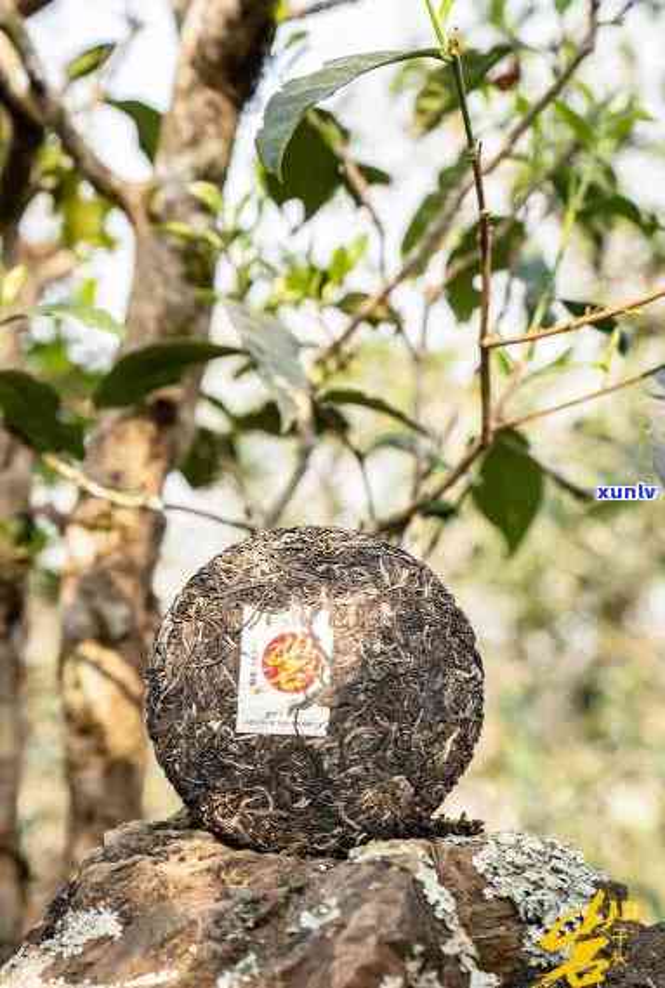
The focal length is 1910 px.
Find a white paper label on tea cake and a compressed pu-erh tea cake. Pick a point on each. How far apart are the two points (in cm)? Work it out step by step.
White paper label on tea cake: pixel (283, 672), depth: about 115.0 cm
Compressed pu-erh tea cake: pixel (315, 691), depth: about 114.5 cm
Difference across the image: about 2.2 cm
Depth difference = 115.0 - 114.5 = 0.5 cm
Total distance = sqrt(difference across the image^2 + depth difference^2) = sqrt(2.2^2 + 0.5^2) = 2.3 cm
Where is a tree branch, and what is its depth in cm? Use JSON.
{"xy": [481, 243], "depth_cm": 113.1}
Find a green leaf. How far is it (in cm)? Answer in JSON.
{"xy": [315, 94], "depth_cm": 105.9}
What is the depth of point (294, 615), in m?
1.163
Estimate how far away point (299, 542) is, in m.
1.211
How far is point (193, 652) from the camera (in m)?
1.180
